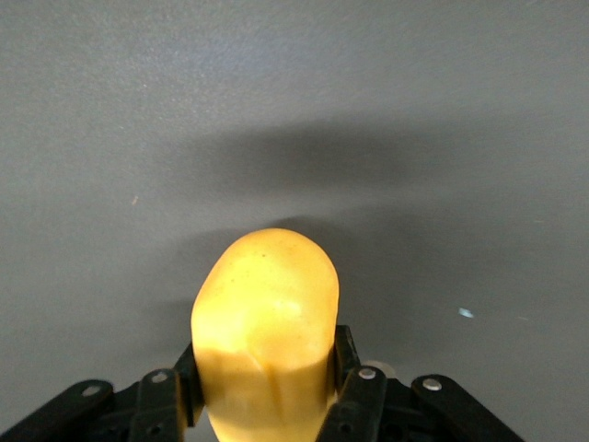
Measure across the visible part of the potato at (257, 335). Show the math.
True size: about 5.3 cm
Edge pixels: (192, 335), (333, 335)
Size in pixels = 333 - 192 = 141 px
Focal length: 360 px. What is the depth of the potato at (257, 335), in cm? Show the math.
Depth = focal length * true size / size in pixels = 360 * 5.3 / 141 = 13.5 cm
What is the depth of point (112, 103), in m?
0.152
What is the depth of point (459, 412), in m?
0.095
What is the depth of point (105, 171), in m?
0.159
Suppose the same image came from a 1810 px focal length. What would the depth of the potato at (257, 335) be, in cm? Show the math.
Depth = focal length * true size / size in pixels = 1810 * 5.3 / 141 = 68.0 cm
